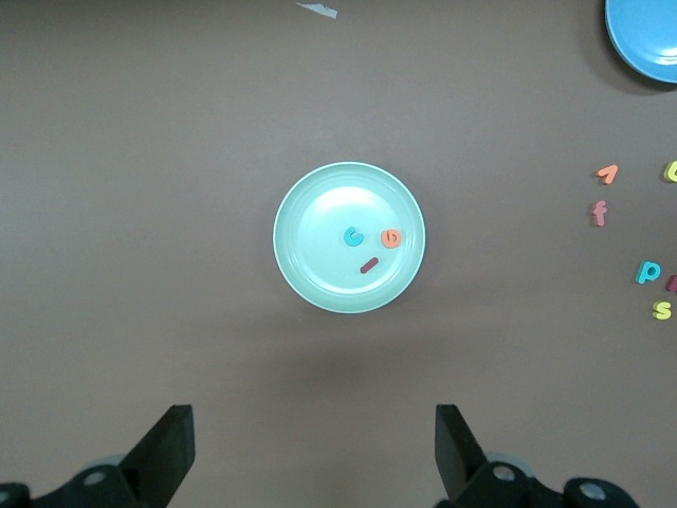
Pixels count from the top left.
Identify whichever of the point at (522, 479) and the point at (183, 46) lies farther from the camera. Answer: The point at (183, 46)
